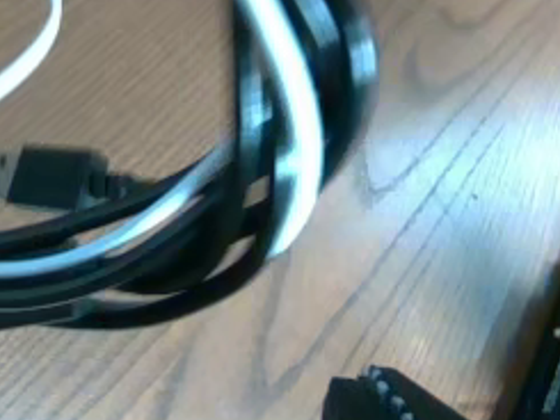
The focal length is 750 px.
i need the depth for pixel column 136, row 412
Give it in centimetres. Roughly is fine.

I'd estimate 31 cm.

Report the depth value at pixel column 142, row 245. Give it in centimetres. Roughly is fine.

11 cm or so.

Is it pixel column 284, row 261 or pixel column 81, row 407 that's closer to the camera?

I'd say pixel column 81, row 407.

Quick check: how far is pixel column 179, row 10 from pixel column 314, row 302 (centimetres)? Roughly is fine.

It comes to 17 cm.

Depth estimate for pixel column 314, row 302, please. Give it in centimetres. Roughly is fine.

Pixel column 314, row 302 sits about 40 cm away.

I'd like the distance from the camera to pixel column 179, row 10. Give it in centimetres. Roughly is fine.

37 cm, roughly.

Guess how far pixel column 545, row 183 is from the lens. Give it in centimetres. Roughly is fine.

The camera is 61 cm from pixel column 545, row 183.

